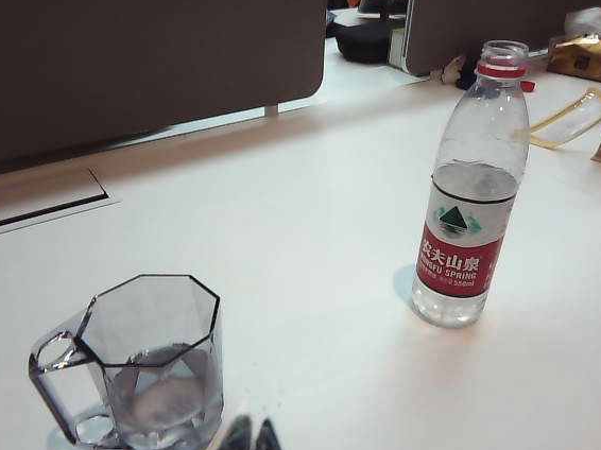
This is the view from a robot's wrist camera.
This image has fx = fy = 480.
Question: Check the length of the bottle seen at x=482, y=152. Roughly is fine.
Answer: 23 centimeters.

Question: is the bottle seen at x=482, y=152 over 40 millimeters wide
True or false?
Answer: True.

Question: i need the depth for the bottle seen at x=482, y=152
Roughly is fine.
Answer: 34 centimeters.

